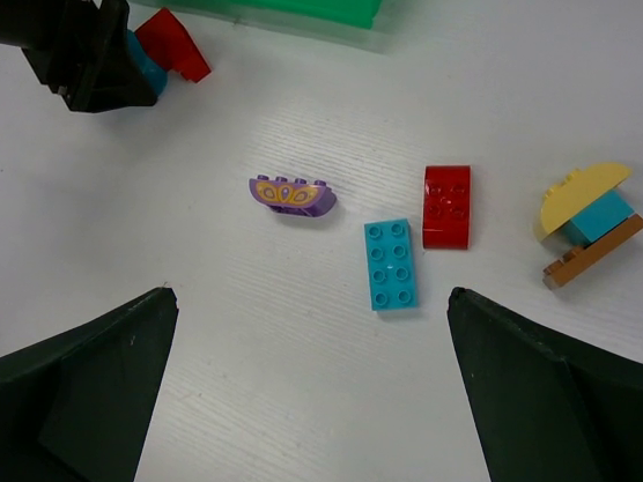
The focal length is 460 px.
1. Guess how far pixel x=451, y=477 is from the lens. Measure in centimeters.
31 cm.
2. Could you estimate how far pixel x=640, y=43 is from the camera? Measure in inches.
13 in.
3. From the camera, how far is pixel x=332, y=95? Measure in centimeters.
38 cm.
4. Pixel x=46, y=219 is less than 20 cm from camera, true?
No.
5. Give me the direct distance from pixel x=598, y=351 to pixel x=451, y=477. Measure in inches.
10 in.
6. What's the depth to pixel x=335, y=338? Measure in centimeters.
34 cm.
